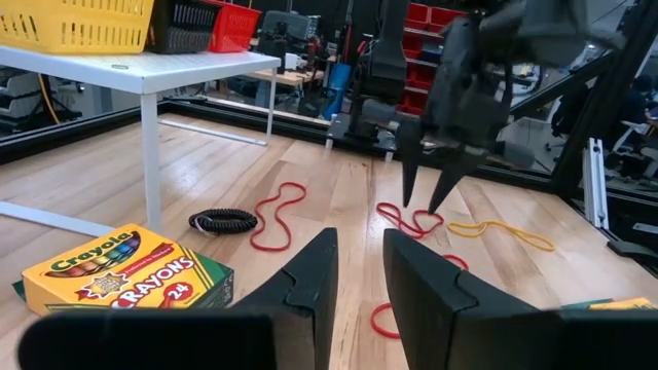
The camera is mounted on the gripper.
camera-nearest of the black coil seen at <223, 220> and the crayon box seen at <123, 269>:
crayon box
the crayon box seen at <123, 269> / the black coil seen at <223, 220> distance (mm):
108
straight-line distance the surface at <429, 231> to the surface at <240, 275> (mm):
219
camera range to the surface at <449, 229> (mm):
390
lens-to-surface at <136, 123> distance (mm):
529
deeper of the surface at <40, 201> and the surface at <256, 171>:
surface at <256, 171>
